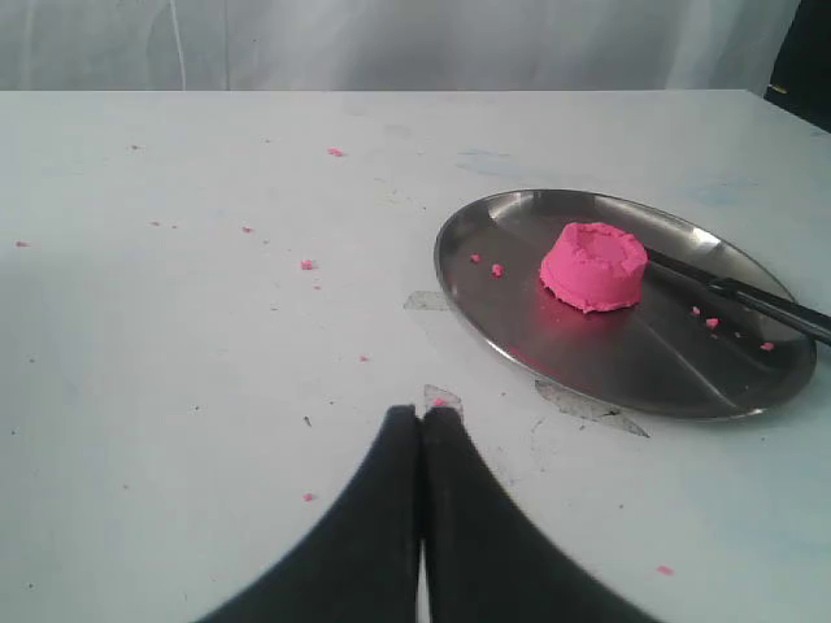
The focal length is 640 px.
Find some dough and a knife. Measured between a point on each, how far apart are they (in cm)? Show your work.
Dough: at (594, 266), depth ≈ 42.0 cm
Knife: at (760, 303), depth ≈ 43.5 cm
Offset across the image ≈ 11.8 cm
Depth offset = 43.5 − 42.0 = 1.5 cm
Distance = √(offset across the image² + depth offset²) = √(11.8² + 1.5²) = 11.9 cm
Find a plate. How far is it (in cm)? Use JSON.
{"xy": [610, 370], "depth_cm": 39.6}
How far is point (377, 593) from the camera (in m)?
0.063
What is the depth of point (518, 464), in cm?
32.9
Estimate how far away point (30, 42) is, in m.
0.650
